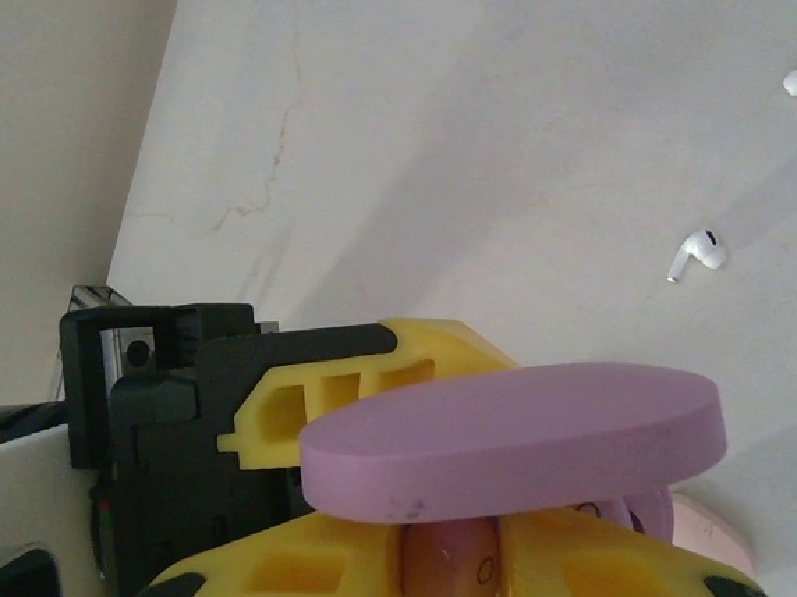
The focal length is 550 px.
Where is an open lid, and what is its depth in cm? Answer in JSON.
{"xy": [516, 440], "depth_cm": 6.2}
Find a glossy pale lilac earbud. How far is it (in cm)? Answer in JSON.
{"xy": [449, 571], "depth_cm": 7.8}
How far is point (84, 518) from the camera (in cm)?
11.6
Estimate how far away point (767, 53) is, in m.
0.28
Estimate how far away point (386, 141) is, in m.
0.40
